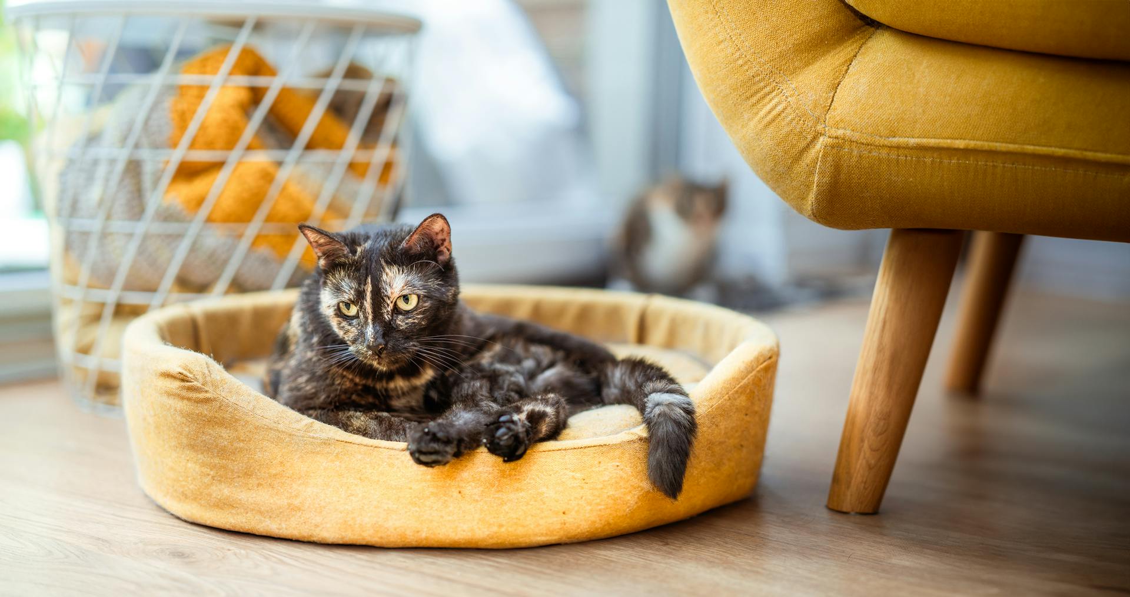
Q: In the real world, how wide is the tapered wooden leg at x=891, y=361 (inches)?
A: 1.9
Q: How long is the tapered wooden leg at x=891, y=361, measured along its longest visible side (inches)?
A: 8.7
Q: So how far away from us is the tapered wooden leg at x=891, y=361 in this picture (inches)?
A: 37.0
